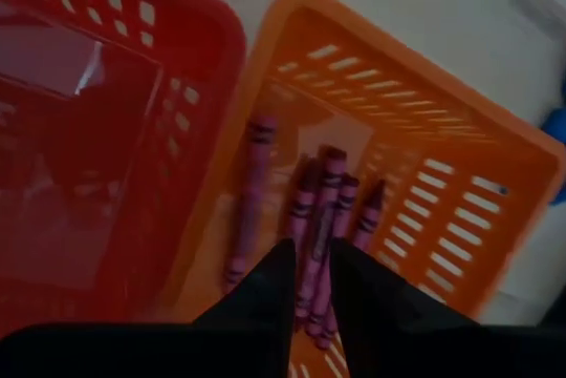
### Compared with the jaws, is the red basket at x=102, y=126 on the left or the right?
left

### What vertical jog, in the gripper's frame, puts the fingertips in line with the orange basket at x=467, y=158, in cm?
up by 2.0

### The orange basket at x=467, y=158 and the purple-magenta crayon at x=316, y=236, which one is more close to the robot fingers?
purple-magenta crayon

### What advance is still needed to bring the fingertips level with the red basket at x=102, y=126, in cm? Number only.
1.8

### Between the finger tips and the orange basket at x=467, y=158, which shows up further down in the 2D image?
the finger tips

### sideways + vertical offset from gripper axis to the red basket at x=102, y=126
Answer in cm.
left by 7.1, then up by 3.6

